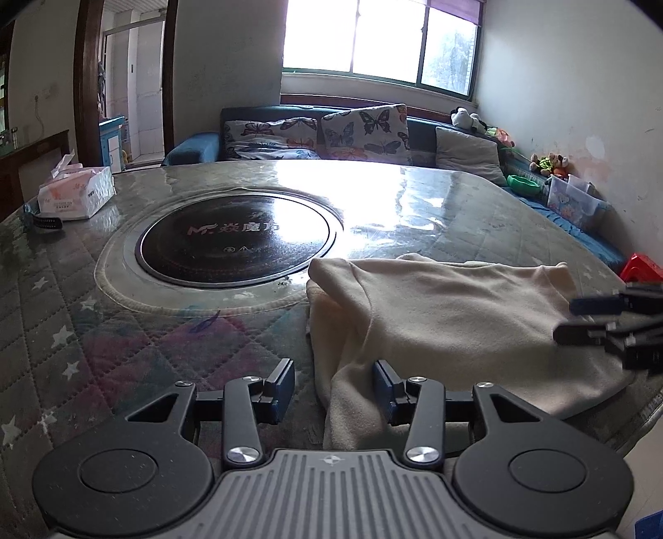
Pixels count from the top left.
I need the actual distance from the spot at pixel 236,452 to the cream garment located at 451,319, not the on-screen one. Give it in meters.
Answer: From the spot at pixel 236,452 to the cream garment located at 451,319 it is 0.183 m.
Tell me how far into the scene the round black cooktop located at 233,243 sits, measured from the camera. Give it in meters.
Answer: From the viewpoint of this photo, the round black cooktop located at 233,243 is 0.319 m away.
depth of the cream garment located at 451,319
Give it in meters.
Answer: Seen from the camera, the cream garment located at 451,319 lies at a depth of 0.209 m.
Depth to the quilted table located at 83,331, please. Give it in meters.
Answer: The camera depth at the quilted table located at 83,331 is 0.185 m.
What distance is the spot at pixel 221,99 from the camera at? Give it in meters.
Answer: In this image, the depth of the spot at pixel 221,99 is roughly 1.722 m.
